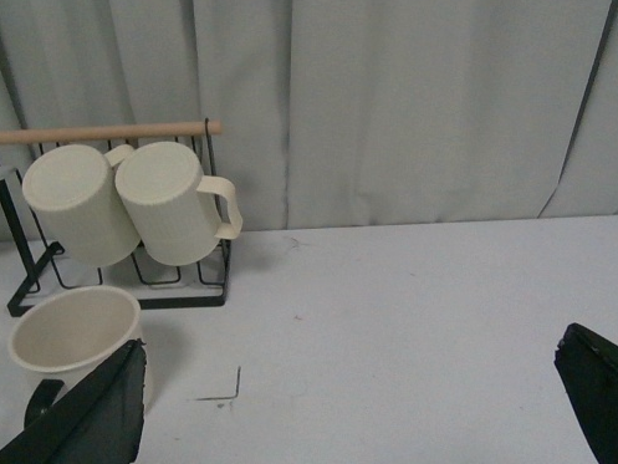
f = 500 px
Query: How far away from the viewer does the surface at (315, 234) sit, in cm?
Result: ~63.0 centimeters
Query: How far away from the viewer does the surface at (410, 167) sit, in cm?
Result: ~58.9 centimeters
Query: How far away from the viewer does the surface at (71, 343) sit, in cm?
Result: ~40.4 centimeters
